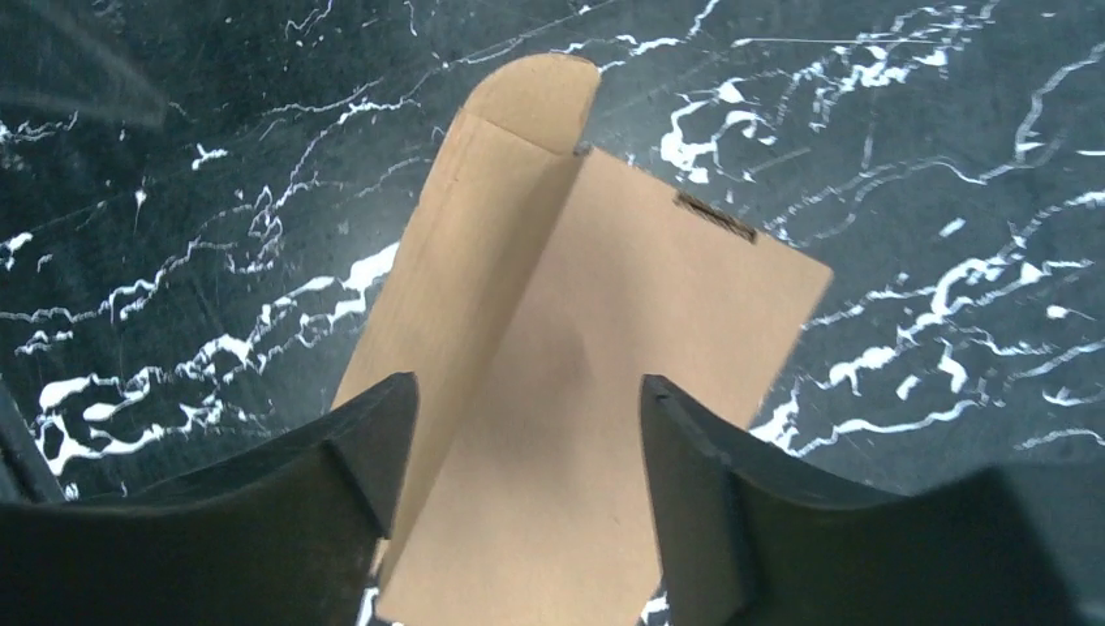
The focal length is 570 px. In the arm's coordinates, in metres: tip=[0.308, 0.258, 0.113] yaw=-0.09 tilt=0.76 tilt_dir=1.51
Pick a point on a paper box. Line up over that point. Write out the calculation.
Paper box: pixel (577, 283)
Going straight down, the gripper lands at: (530, 361)
Gap right in the image ≈ 0.016 m
Gap up in the image ≈ 0.025 m
Image right, in the arm's axes = (cos(yaw), sin(yaw)) = (cos(-0.09), sin(-0.09)) = (0.996, -0.090)
Image up, in the arm's axes = (-sin(yaw), cos(yaw)) = (0.090, 0.996)
Move = gap right * image right + gap up * image up = 0.016 * (0.996, -0.090) + 0.025 * (0.090, 0.996) = (0.018, 0.023) m
Target = tip + move = (0.308, 0.258) + (0.018, 0.023) = (0.326, 0.281) m
Length of the move = sqrt(0.018^2 + 0.023^2) = 0.029 m
Lined up before moving (within 0.02 m)? 0.029 >= 0.02, so no
